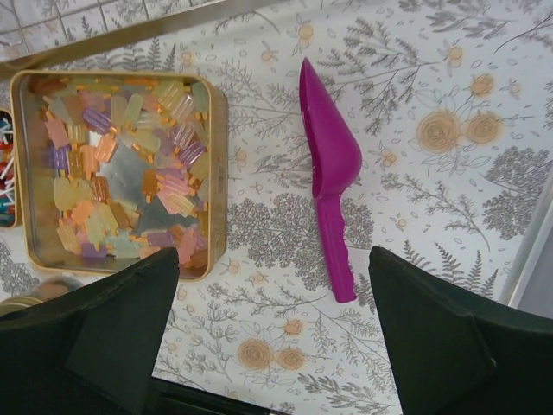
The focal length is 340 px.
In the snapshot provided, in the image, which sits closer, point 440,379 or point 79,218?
point 440,379

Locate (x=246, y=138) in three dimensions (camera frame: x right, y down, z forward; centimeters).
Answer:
(-3.0, -7.2, 34.0)

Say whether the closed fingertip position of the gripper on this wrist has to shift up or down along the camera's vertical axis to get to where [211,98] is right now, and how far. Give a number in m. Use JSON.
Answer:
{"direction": "up", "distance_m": 0.113}

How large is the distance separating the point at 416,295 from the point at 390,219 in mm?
255

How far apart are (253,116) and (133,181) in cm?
14.3

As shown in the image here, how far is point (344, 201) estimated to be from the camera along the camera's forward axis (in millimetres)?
343

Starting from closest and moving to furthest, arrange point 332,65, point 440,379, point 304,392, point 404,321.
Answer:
point 440,379
point 404,321
point 332,65
point 304,392

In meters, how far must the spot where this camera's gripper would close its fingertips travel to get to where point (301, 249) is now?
0.210

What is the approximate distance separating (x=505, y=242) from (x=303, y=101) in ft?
0.800

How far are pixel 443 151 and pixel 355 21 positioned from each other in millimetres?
148

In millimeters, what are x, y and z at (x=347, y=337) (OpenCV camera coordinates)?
(78, 138, 370)

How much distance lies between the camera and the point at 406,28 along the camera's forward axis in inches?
12.10

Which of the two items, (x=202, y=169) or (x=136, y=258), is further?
(x=136, y=258)

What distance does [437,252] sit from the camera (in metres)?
0.343

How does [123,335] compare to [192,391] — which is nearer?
[123,335]

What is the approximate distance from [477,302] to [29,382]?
0.100 metres

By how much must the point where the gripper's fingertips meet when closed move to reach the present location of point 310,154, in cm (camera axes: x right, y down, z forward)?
(3.5, -7.5, 18.7)

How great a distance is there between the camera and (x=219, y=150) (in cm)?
31.5

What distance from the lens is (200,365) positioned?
1.291 ft

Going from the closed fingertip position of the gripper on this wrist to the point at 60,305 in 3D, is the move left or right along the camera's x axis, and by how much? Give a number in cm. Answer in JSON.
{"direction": "left", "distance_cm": 5.2}

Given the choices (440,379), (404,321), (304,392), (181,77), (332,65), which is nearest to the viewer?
(440,379)

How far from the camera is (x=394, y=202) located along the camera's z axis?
13.32 inches

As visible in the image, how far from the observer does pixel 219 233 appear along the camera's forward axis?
33.8cm

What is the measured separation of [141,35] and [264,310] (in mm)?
308

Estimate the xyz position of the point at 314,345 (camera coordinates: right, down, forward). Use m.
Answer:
(0.042, 0.149, 0.375)

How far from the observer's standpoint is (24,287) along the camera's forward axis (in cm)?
39.4

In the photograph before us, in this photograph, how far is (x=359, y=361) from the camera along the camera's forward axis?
1.228 feet
